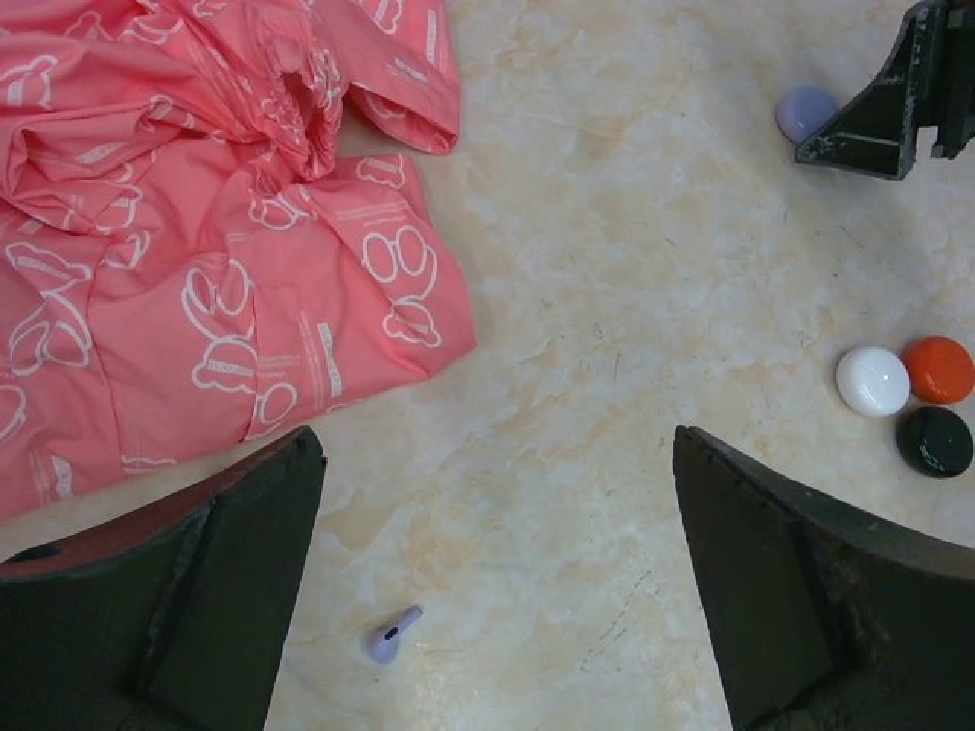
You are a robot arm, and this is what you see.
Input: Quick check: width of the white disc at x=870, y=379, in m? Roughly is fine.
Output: I'd put it at 0.05 m.
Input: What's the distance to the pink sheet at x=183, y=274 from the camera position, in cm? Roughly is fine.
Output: About 26 cm.
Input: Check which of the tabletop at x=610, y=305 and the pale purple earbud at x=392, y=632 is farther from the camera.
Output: It's the tabletop.
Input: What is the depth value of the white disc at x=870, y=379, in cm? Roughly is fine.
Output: 39 cm, roughly.
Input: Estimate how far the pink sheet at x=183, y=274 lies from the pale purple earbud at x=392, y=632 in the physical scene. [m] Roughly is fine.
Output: Around 0.20 m.
